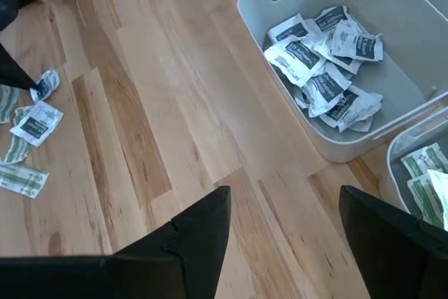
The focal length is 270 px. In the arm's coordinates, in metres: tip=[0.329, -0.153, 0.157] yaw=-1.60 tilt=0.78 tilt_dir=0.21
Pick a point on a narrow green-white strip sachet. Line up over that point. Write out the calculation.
Narrow green-white strip sachet: at (18, 178)
Going straight down, the gripper lands at: (313, 233)
Offset right in the picture ≈ -0.374 m
Offset up in the picture ≈ 0.072 m
Picture right, in the arm's axes = (cos(yaw), sin(yaw)) = (cos(-1.60), sin(-1.60)) = (-0.029, -1.000)
Picture up, in the arm's axes = (-sin(yaw), cos(yaw)) = (1.000, -0.029)
Move = offset right × picture right + offset up × picture up = -0.374 × (-0.029, -1.000) + 0.072 × (1.000, -0.029) = (0.083, 0.372) m
Goal = tip + move = (0.329, -0.153) + (0.083, 0.372) = (0.412, 0.219) m
Distance to move = √(0.083² + 0.372²) = 0.381 m
Already lined up (within 0.02 m)? 0.381 ≥ 0.02, so no
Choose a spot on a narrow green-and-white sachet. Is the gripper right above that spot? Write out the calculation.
Narrow green-and-white sachet: at (426, 159)
Going straight down, the gripper lands at: (313, 233)
Offset right in the picture ≈ 0.100 m
Offset up in the picture ≈ 0.056 m
Picture right, in the arm's axes = (cos(yaw), sin(yaw)) = (cos(-1.60), sin(-1.60)) = (-0.029, -1.000)
Picture up, in the arm's axes = (-sin(yaw), cos(yaw)) = (1.000, -0.029)
Move = offset right × picture right + offset up × picture up = 0.100 × (-0.029, -1.000) + 0.056 × (1.000, -0.029) = (0.053, -0.102) m
Goal = tip + move = (0.329, -0.153) + (0.053, -0.102) = (0.382, -0.255) m
Distance to move = √(0.053² + (-0.102)²) = 0.115 m
Lined up (within 0.02 m)? 0.115 ≥ 0.02, so no
